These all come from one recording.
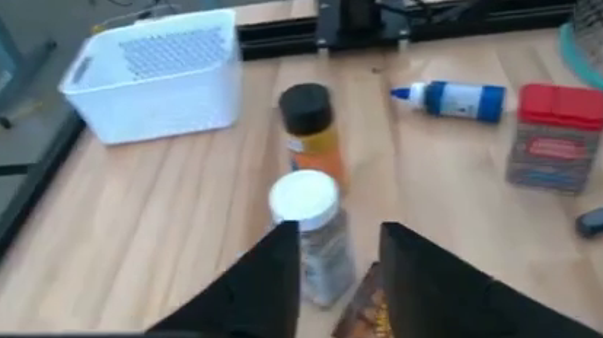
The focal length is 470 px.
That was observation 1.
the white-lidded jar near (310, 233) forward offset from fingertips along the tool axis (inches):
6.9
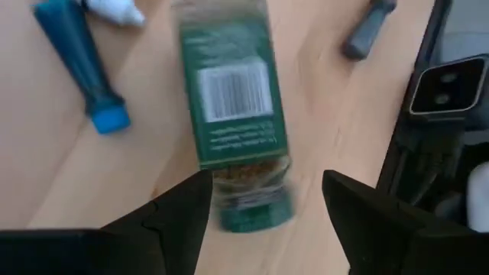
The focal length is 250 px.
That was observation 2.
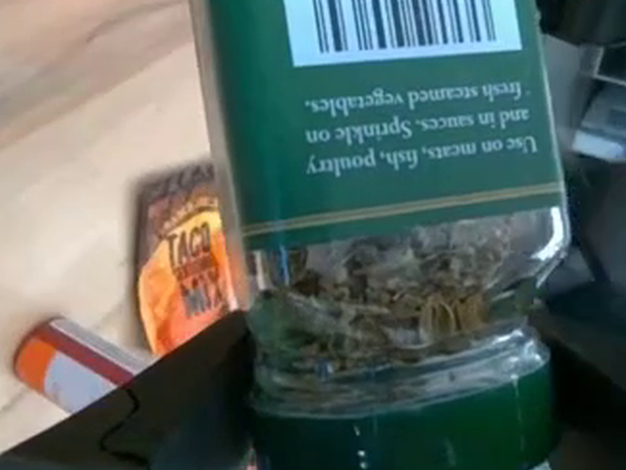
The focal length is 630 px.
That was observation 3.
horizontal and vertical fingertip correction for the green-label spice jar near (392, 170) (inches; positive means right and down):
[-0.1, -1.4]
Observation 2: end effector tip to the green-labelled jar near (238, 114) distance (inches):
1.3
